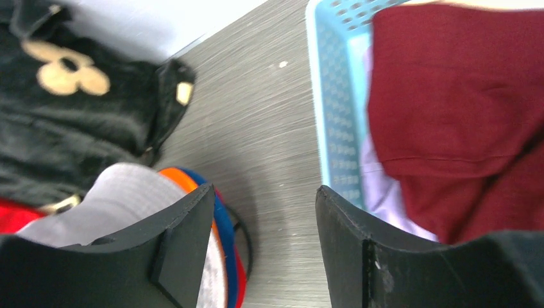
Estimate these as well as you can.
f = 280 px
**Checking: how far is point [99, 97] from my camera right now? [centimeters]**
41.1 centimeters

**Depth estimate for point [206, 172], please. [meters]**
0.445 meters

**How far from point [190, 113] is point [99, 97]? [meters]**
0.136 meters

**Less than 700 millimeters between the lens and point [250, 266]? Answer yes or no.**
Yes

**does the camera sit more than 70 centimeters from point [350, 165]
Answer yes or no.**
No

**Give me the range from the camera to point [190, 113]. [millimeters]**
476 millimeters

